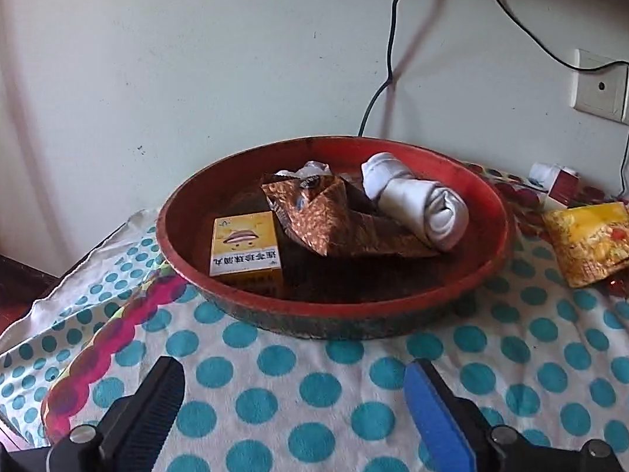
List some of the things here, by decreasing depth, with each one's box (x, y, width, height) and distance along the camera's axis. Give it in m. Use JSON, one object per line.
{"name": "rolled white cloth", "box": [362, 152, 107, 99], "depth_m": 0.271}
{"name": "red round tray", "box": [157, 136, 357, 203], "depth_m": 0.263}
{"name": "yellow medicine box", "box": [209, 212, 73, 84], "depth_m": 0.263}
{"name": "brown snack bag", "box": [261, 175, 177, 82], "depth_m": 0.246}

